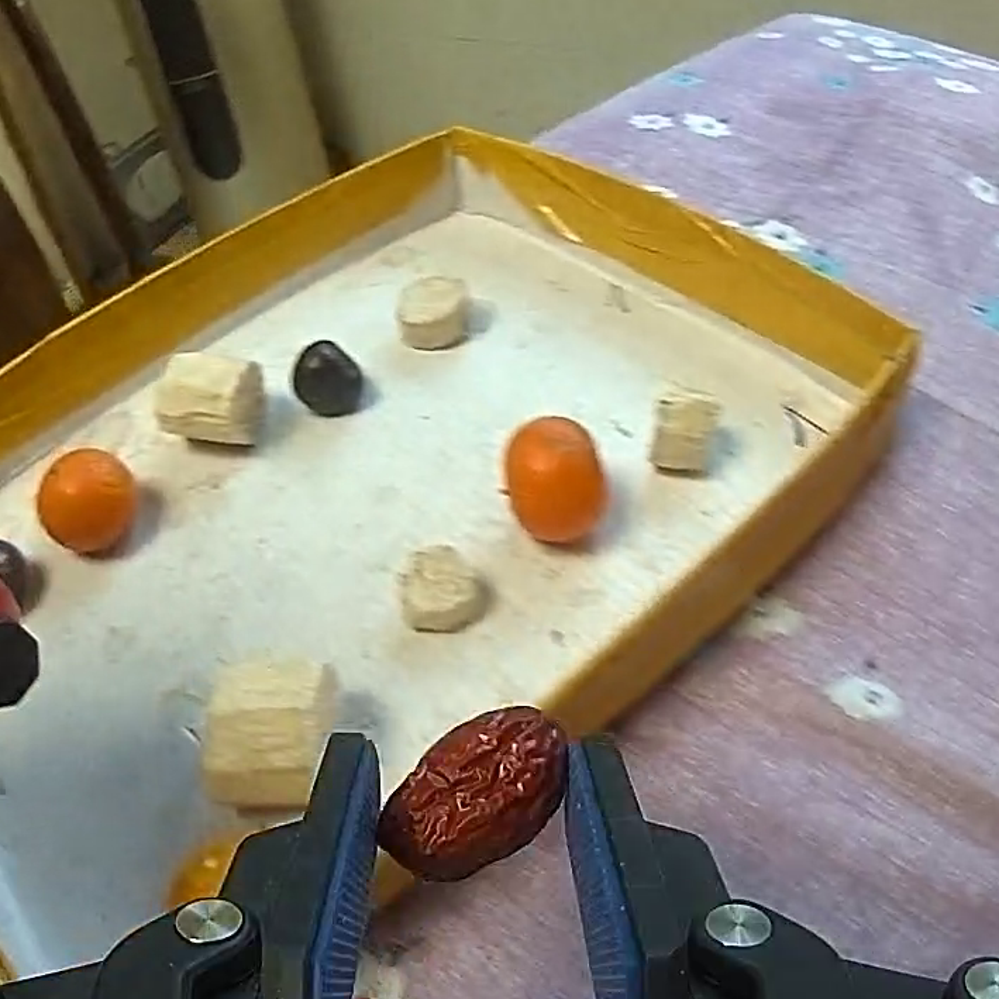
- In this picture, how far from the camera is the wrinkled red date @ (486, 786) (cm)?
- Maybe 11.5 cm.
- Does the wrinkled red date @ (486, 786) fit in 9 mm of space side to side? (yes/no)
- no
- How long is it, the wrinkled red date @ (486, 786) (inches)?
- It measures roughly 1.1 in.
